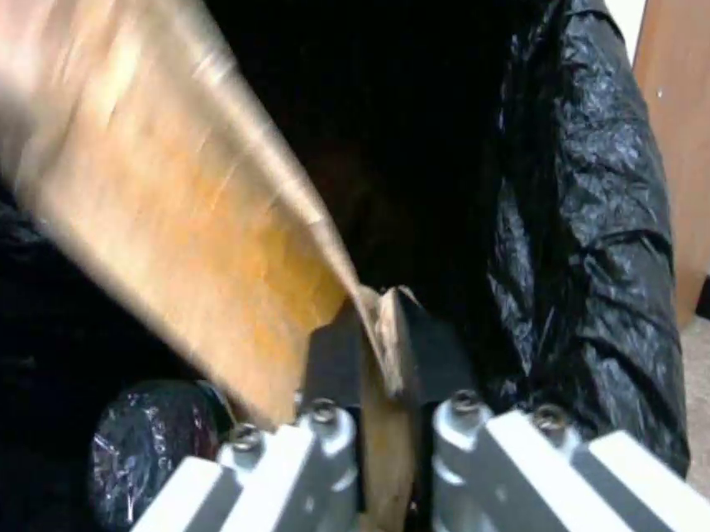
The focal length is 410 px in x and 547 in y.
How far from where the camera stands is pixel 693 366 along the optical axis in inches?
21.96

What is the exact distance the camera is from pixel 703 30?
0.410m

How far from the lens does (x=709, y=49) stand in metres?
0.426

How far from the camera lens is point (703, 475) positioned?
0.434m

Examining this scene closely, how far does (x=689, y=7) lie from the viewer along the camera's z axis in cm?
38.5
